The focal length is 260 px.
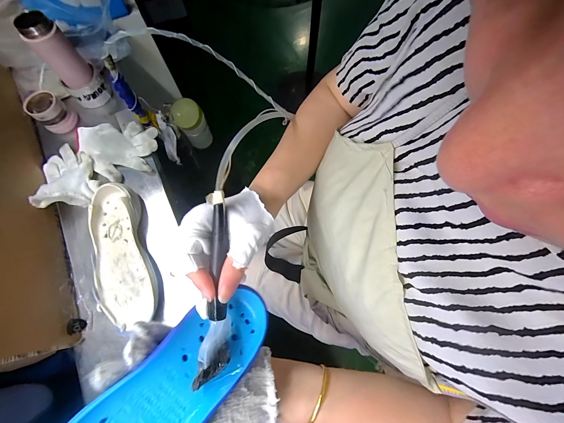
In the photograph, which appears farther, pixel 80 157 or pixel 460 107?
pixel 80 157

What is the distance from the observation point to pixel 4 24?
487 millimetres

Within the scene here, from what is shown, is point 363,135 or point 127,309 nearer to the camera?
point 363,135

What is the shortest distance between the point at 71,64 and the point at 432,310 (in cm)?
74.9

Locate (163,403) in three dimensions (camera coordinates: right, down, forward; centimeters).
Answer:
(-9.5, 15.4, 20.7)

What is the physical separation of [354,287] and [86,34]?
2.467 feet

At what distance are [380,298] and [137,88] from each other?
0.960m

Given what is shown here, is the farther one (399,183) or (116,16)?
(116,16)

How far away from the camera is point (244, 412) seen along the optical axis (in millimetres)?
221

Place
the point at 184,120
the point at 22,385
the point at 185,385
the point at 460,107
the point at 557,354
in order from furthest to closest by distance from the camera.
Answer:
the point at 184,120
the point at 22,385
the point at 185,385
the point at 460,107
the point at 557,354

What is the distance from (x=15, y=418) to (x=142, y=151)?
0.516m

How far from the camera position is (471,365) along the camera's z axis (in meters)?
0.148

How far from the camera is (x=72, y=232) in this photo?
54.2 centimetres

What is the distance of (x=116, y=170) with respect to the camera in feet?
1.821

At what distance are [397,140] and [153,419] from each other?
0.287m

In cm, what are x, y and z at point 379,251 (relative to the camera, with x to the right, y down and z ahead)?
(7.9, 3.2, 20.7)

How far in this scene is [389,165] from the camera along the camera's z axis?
203 millimetres

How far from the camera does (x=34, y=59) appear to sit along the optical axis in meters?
0.573

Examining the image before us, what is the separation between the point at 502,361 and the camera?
142 millimetres

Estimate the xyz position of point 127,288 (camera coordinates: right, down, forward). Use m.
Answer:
(-0.277, 0.137, 0.461)

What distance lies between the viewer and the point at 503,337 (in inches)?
5.78

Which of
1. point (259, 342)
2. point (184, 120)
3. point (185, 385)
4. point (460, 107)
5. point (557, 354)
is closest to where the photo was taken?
point (557, 354)

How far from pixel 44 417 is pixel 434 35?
0.756m
